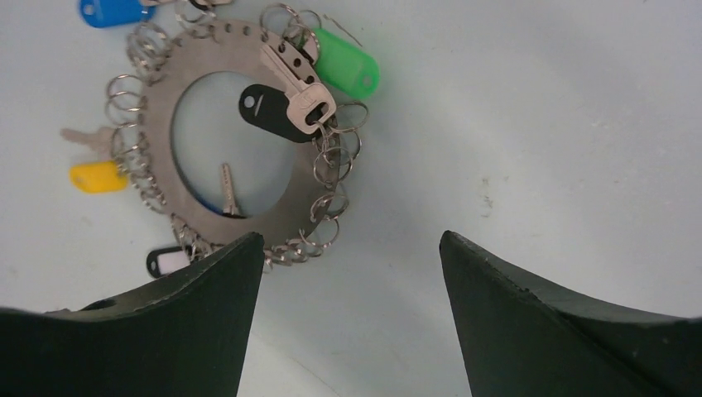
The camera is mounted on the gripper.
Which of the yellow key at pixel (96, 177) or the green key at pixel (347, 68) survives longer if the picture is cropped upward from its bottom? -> the green key
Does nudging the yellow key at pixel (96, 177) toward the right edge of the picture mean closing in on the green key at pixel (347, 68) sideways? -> yes
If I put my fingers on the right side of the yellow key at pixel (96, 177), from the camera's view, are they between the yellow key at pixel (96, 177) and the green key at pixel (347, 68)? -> yes
